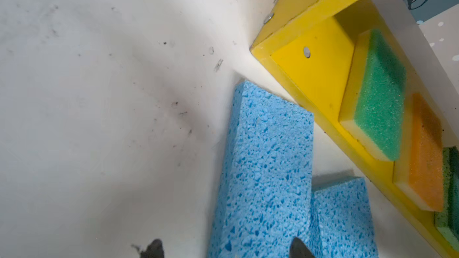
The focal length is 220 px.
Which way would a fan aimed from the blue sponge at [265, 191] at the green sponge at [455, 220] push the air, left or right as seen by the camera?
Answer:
Right
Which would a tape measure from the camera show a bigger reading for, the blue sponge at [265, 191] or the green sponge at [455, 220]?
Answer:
The green sponge
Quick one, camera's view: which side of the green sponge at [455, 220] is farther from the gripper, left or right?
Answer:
Right
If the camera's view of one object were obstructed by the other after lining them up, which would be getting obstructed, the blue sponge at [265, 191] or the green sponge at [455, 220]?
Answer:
The green sponge
